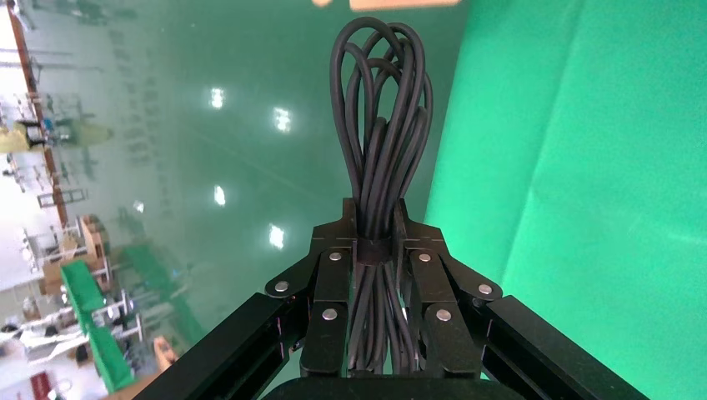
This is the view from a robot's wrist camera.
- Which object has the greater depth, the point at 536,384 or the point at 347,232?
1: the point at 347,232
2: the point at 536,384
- 1: the point at 347,232
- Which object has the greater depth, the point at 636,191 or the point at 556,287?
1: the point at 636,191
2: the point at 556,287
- 2: the point at 556,287
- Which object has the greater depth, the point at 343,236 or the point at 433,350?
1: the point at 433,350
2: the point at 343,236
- 2: the point at 343,236
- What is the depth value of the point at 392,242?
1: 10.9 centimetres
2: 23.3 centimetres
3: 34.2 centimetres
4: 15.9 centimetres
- 4: 15.9 centimetres
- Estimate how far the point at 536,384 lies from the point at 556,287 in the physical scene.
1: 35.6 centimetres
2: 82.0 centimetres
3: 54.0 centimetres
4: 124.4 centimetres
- 1: 35.6 centimetres
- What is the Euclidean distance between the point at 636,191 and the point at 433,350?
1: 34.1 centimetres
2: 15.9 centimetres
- 1: 34.1 centimetres
